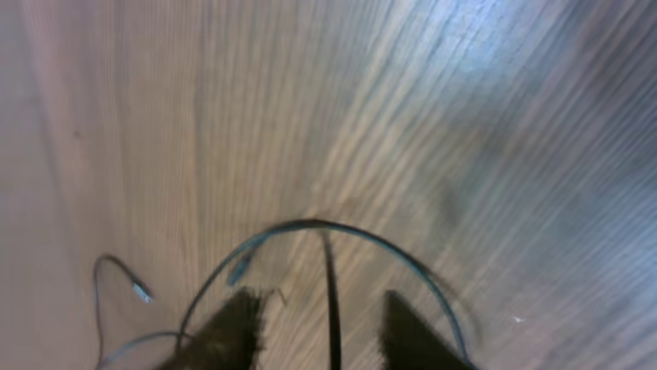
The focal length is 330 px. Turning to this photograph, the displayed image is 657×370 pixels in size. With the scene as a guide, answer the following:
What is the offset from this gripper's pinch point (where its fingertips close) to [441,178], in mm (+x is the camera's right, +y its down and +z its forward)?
(62, -38, 83)

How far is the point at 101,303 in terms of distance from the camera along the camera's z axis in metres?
0.571

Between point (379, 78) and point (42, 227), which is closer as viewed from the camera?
point (379, 78)

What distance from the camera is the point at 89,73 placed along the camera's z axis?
1.032 ft

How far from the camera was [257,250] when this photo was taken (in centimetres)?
28.4

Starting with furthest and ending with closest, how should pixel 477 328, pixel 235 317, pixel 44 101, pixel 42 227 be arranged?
pixel 42 227 → pixel 44 101 → pixel 477 328 → pixel 235 317

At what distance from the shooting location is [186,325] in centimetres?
41.9

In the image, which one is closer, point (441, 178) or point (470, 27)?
point (470, 27)

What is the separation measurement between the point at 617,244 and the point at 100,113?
1.359ft

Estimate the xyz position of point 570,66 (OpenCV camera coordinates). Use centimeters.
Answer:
(9.9, -4.7, 13.3)

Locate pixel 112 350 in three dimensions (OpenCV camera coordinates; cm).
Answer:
(-42.0, 33.0, 65.0)

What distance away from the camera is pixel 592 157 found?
0.141m

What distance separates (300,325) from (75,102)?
328 millimetres

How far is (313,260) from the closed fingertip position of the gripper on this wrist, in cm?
16.0

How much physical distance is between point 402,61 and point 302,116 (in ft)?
0.234

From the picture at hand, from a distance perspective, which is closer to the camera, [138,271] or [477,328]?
[477,328]

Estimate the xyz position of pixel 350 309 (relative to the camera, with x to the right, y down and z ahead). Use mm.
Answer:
(19, 96, 253)

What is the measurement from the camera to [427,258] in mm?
201

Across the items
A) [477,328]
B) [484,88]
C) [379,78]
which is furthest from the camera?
[477,328]

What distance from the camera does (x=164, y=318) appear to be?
0.445 m

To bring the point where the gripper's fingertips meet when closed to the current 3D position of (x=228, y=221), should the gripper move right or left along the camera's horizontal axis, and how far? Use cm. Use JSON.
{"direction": "left", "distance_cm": 8.4}

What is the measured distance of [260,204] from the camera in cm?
26.0

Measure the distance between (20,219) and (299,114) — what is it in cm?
48.4

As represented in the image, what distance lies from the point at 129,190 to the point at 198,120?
0.537ft

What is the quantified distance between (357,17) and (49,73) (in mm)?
366

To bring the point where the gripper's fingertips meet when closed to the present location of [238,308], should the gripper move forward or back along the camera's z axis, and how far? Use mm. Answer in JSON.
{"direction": "back", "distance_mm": 17}

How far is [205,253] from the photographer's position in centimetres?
32.8
